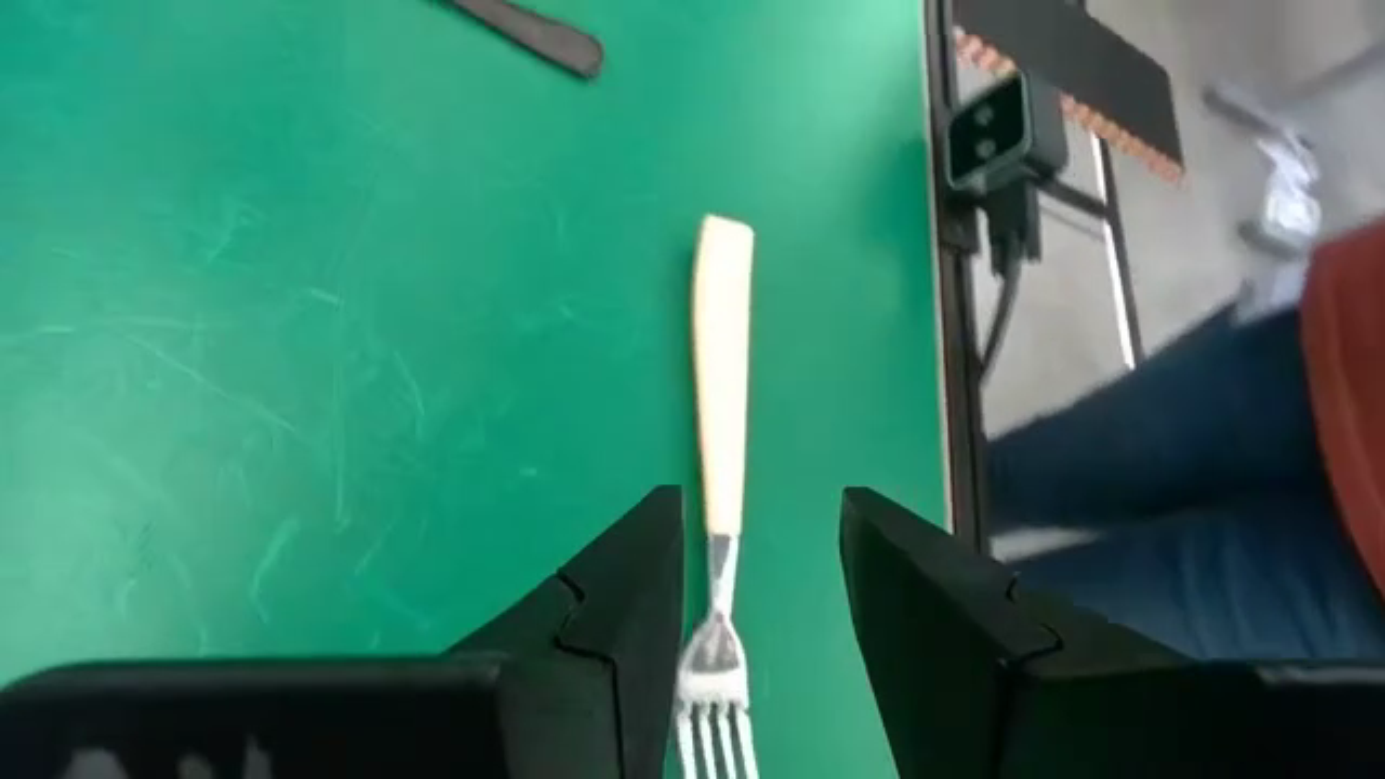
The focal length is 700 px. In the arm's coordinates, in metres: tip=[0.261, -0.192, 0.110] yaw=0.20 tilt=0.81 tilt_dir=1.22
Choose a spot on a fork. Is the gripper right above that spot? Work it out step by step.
Fork: pixel (715, 678)
Going straight down, the gripper lands at: (558, 565)
Error right in the image ≈ 0.048 m
Error up in the image ≈ -0.031 m
Image right, in the arm's axes = (cos(yaw), sin(yaw)) = (cos(0.20), sin(0.20)) = (0.980, 0.199)
Image up, in the arm's axes = (-sin(yaw), cos(yaw)) = (-0.199, 0.980)
Move = error right × image right + error up × image up = 0.048 × (0.980, 0.199) + (-0.031) × (-0.199, 0.980) = (0.053, -0.021) m
Goal = tip + move = (0.261, -0.192) + (0.053, -0.021) = (0.314, -0.213) m
Distance to move = √(0.053² + (-0.021)²) = 0.057 m
Lined up (within 0.02 m)? 0.057 ≥ 0.02, so no
